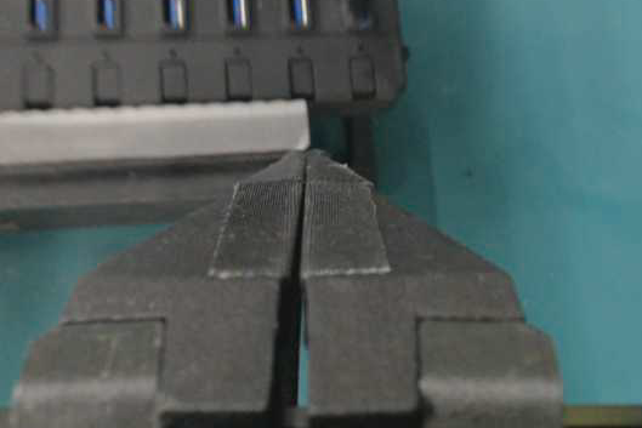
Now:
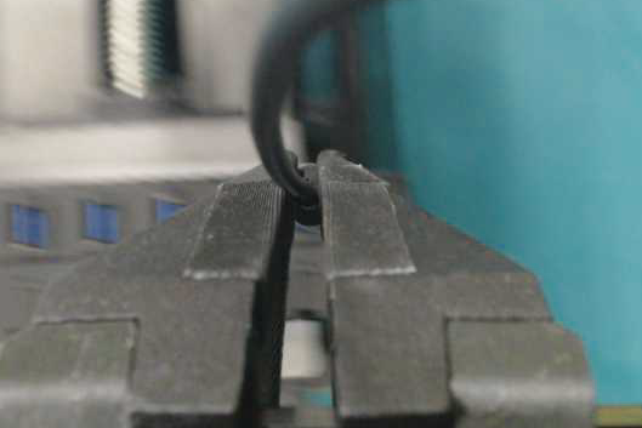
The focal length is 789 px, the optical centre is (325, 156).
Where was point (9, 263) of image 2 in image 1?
[22, 45]
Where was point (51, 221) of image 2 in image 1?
[62, 10]
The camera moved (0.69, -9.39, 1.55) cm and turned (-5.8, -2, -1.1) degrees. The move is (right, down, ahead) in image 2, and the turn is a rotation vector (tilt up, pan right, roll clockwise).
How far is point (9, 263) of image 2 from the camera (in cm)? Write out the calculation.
In image 1: (22, 45)
Lens distortion: small
Corrected for the turn = (22, 45) rotated by (5.8, 2, 1.1) degrees = (51, -42)
Shift in y = -42 - 263 = -305 px
Pixels from centre = -42 - 156 = -198 px
Depth = (focal length × move down - pixels from centre × move ahead) / shift = (789 × (-9.39) - (-198) × 1.55) / (-305) = (-7408.71 - (-306.9)) / (-305) = -7101.81 / (-305) = 23.3 cm
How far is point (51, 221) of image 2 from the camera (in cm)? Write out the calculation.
In image 1: (62, 10)
Lens distortion: small
Corrected for the turn = (62, 10) rotated by (5.8, 2, 1.1) degrees = (90, -77)
Shift in y = -77 - 221 = -298 px
Pixels from centre = -77 - 156 = -233 px
Depth = (focal length × move down - pixels from centre × move ahead) / shift = (789 × (-9.39) - (-233) × 1.55) / (-298) = (-7408.71 - (-361.15)) / (-298) = -7047.56 / (-298) = 23.6 cm
